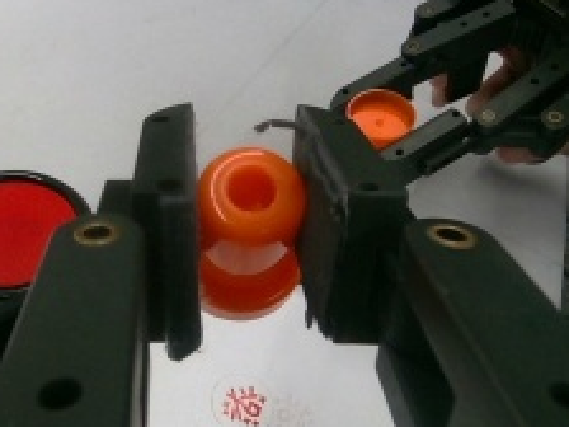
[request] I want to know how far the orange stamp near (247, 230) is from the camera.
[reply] 9.4 centimeters
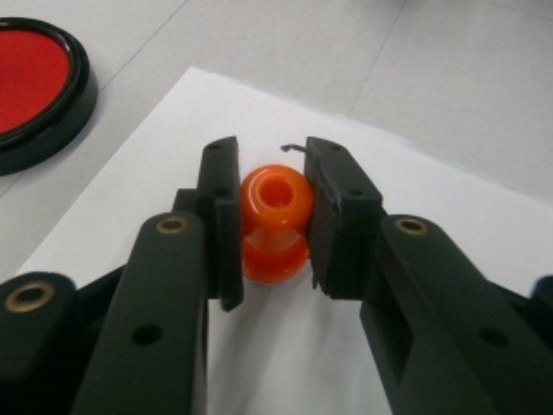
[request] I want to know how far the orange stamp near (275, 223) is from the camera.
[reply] 9.3 centimeters
